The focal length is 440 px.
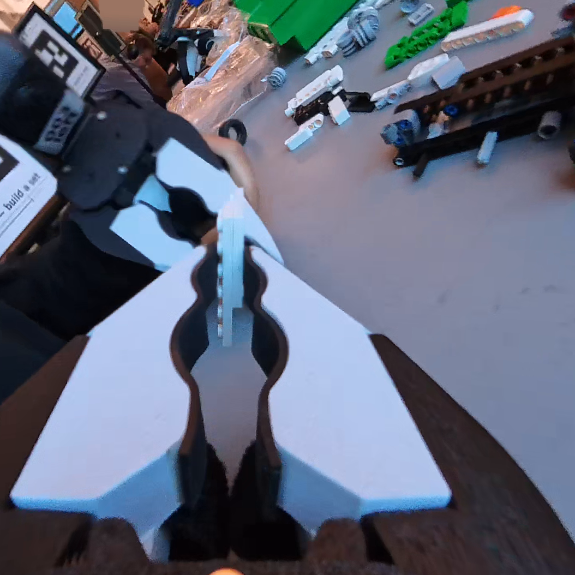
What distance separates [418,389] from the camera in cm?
8.5

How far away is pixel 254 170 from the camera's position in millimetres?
406

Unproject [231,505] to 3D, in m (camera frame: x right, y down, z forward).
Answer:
(-0.026, 0.093, 0.183)

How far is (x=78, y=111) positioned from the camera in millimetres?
257

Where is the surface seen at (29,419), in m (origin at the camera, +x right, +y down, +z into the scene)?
(-0.045, 0.023, 0.070)

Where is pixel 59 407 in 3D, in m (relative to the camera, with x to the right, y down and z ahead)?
(-0.041, 0.021, 0.073)

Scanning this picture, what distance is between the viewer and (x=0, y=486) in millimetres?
60

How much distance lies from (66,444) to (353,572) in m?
0.047

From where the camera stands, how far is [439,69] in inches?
11.20

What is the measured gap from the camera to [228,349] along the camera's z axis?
0.256 metres

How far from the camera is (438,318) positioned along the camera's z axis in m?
0.179

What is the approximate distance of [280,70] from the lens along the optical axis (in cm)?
50.1

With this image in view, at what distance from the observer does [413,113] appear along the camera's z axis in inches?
9.50
